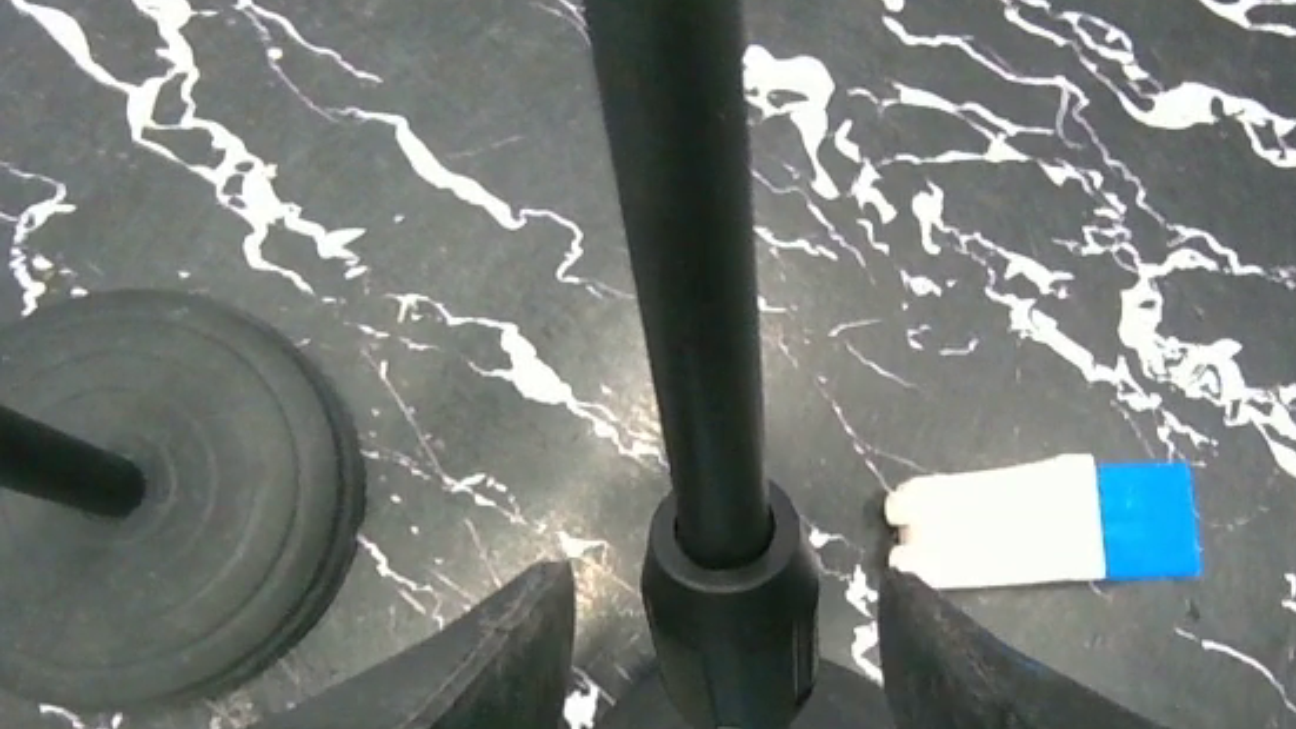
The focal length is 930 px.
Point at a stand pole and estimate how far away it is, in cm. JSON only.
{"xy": [50, 466], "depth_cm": 20.0}
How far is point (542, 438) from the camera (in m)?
0.27
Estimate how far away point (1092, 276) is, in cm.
30.3
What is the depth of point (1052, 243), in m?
0.30
